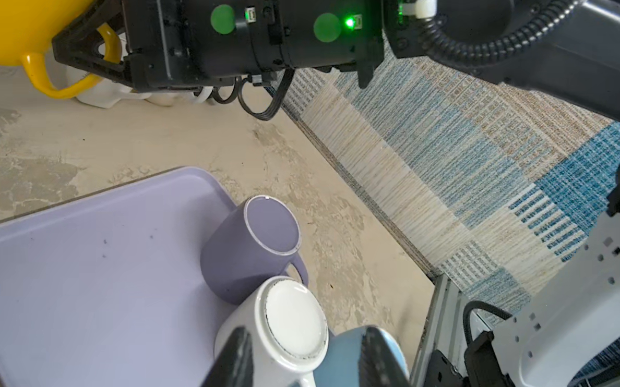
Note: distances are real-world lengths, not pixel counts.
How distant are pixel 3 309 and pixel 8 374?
0.149 ft

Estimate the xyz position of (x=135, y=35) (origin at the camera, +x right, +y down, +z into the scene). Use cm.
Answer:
(-9.3, -7.9, 17.8)

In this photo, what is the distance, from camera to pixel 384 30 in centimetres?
18.5

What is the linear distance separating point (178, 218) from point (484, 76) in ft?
1.165

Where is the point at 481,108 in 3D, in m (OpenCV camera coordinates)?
(0.315, -0.150, 0.630)

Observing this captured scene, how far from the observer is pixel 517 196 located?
64.8 cm

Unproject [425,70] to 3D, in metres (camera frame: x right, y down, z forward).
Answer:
(0.222, -0.225, 0.653)

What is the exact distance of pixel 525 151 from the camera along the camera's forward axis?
619 mm

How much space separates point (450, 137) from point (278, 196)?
35.4 cm

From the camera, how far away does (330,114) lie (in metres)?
0.778

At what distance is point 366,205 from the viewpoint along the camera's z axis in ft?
2.390

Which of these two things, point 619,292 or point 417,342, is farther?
point 417,342

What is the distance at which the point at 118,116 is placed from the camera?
460 mm

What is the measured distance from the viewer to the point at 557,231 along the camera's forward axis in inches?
25.03

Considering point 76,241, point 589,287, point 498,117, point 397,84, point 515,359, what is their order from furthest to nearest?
point 397,84
point 498,117
point 515,359
point 76,241
point 589,287

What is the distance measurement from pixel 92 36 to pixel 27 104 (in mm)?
236

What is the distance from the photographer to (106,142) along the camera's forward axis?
1.395 ft

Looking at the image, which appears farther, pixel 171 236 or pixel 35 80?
pixel 171 236

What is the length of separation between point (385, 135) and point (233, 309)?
0.471 m

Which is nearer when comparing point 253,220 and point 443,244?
point 253,220

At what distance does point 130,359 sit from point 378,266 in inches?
16.14

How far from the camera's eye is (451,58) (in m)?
0.166

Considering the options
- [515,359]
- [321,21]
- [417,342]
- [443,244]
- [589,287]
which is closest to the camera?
[321,21]
